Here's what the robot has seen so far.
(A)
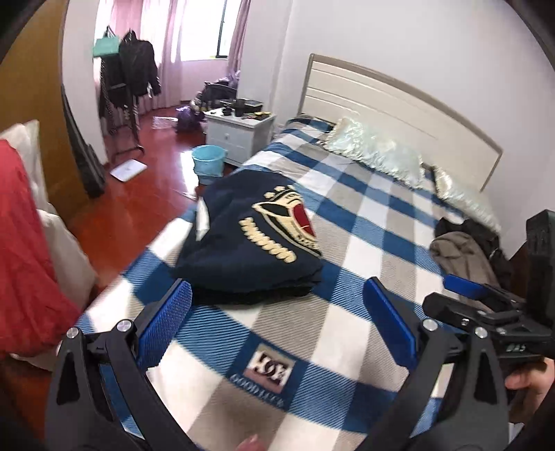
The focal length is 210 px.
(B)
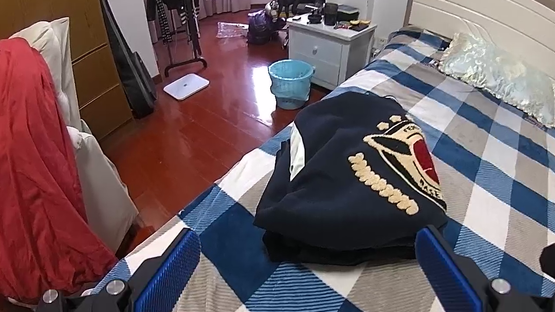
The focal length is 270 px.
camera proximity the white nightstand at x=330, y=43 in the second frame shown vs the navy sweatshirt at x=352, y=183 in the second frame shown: The navy sweatshirt
